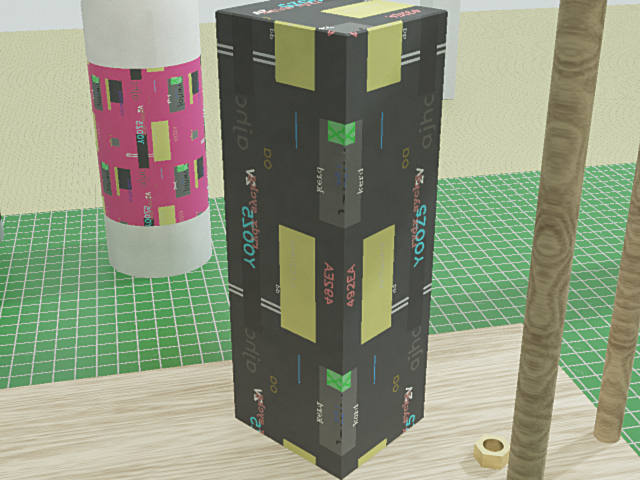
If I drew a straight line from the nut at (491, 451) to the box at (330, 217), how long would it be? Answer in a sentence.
The distance of the nut at (491, 451) from the box at (330, 217) is about 0.160 meters.
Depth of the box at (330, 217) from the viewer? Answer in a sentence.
The z-distance from the camera to the box at (330, 217) is 0.375 meters.
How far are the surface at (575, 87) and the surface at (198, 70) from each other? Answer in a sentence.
From the surface at (575, 87) to the surface at (198, 70) it is 0.374 meters.
